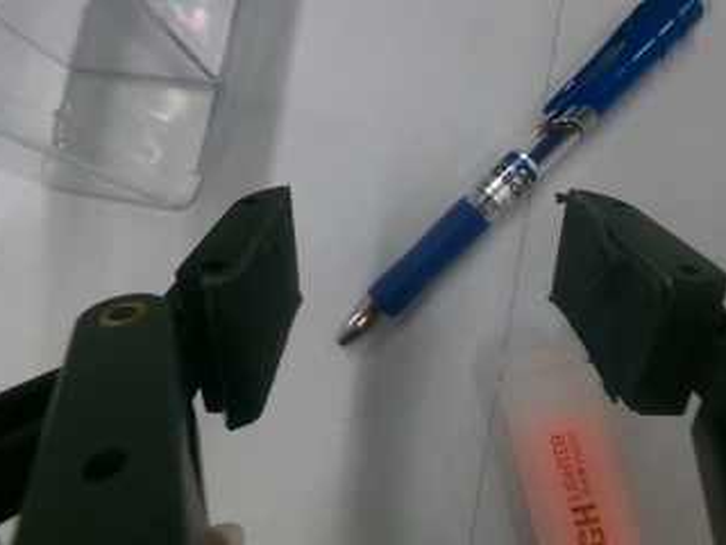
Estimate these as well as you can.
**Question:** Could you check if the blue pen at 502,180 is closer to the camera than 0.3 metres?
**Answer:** yes

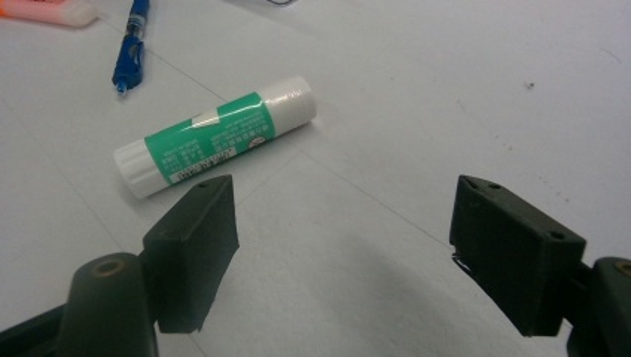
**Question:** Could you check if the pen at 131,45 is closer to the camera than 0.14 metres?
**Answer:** no

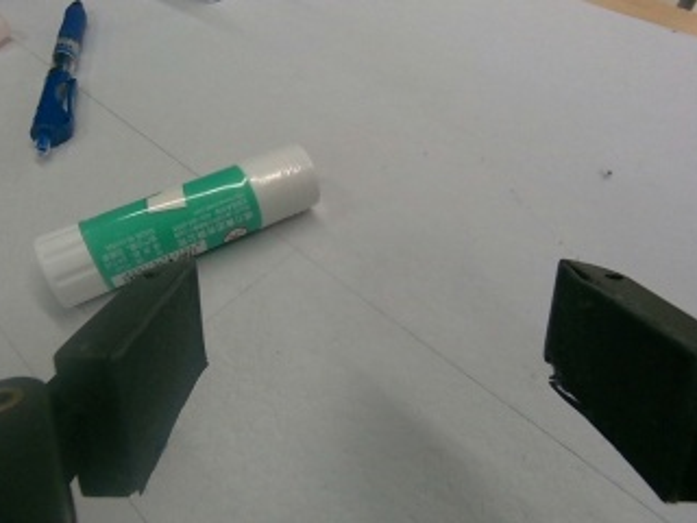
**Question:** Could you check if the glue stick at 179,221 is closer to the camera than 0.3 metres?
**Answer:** yes

